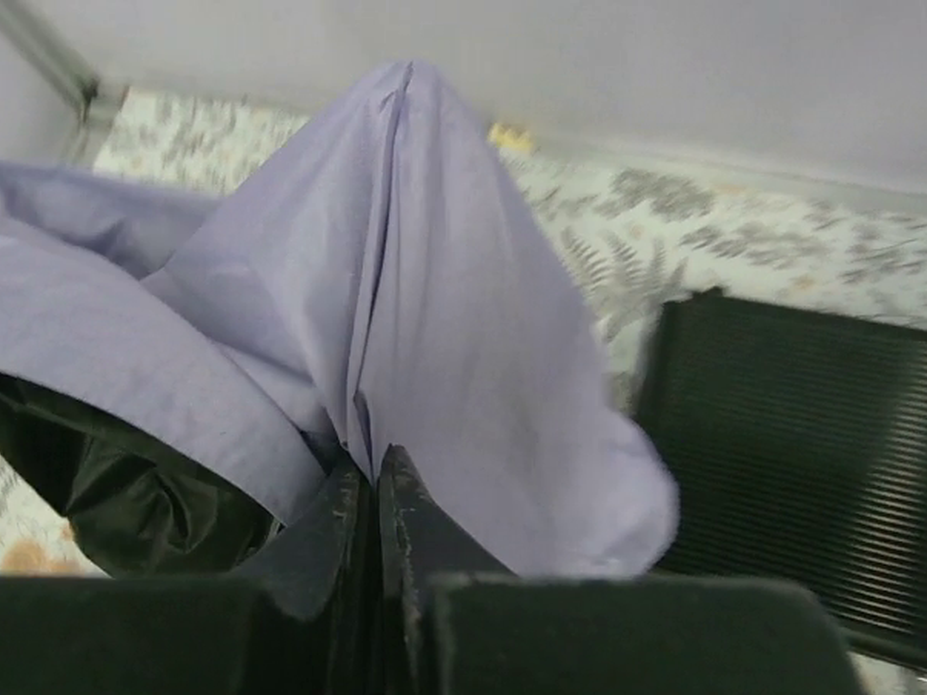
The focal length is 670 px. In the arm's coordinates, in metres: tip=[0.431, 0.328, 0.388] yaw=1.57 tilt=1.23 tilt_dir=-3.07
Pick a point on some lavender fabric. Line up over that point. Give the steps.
Lavender fabric: at (343, 306)
Going straight down, the gripper lands at: (376, 458)
Offset right in the image ≈ -0.002 m
Offset up in the image ≈ 0.028 m
Image right, in the arm's axes = (cos(yaw), sin(yaw)) = (cos(1.57), sin(1.57)) = (0.001, 1.000)
Image up, in the arm's axes = (-sin(yaw), cos(yaw)) = (-1.000, 0.001)
Move = offset right × image right + offset up × image up = -0.002 × (0.001, 1.000) + 0.028 × (-1.000, 0.001) = (-0.028, -0.002) m
Goal = tip + move = (0.431, 0.328) + (-0.028, -0.002) = (0.403, 0.326) m
Distance to move = √((-0.028)² + (-0.002)²) = 0.028 m
Already lined up (within 0.02 m)? 0.028 ≥ 0.02, so no
